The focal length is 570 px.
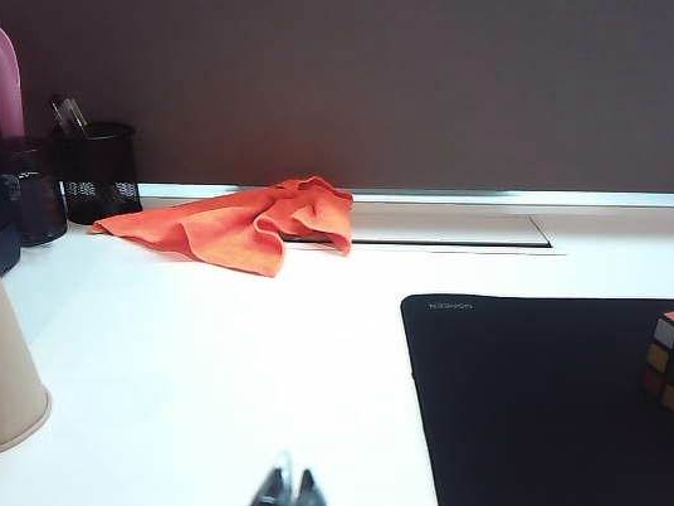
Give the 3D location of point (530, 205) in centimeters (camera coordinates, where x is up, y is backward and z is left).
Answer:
(6.0, -72.2, -24.4)

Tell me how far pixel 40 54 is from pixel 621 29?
646 millimetres

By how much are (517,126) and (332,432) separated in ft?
1.54

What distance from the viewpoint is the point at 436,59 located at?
645 millimetres

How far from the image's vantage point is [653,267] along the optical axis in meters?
0.56

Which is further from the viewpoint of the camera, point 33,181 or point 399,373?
point 33,181

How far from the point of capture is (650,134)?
67.2cm

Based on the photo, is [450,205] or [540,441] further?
[450,205]

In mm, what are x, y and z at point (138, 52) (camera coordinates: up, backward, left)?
(226, -655, 223)

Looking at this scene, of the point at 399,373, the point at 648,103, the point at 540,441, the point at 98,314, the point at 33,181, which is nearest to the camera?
the point at 540,441

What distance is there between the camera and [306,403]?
0.37 m

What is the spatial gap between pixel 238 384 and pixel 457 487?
0.527ft

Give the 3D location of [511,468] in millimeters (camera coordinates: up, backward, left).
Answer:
(-120, -316, -97)

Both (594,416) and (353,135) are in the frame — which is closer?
(594,416)

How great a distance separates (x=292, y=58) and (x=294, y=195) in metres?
0.15

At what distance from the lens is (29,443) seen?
338 mm

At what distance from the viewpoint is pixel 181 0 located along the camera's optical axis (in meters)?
0.63

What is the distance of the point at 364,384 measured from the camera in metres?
0.39

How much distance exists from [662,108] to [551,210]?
0.16 metres

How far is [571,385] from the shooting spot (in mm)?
384

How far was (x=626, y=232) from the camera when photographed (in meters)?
0.64

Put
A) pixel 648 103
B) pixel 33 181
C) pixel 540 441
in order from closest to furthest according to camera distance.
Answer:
pixel 540 441, pixel 33 181, pixel 648 103

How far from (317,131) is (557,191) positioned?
307 millimetres
